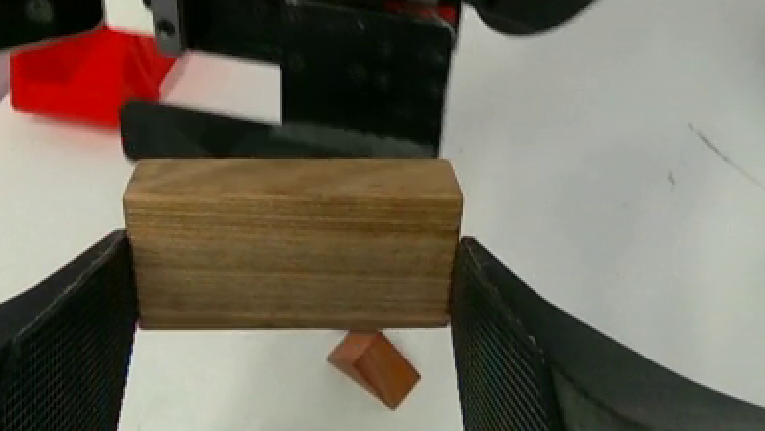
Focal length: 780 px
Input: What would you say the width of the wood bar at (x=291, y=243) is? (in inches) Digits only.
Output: 1.3
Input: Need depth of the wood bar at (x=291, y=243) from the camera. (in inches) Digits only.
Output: 5.5
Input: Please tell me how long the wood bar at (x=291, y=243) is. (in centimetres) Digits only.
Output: 5.8
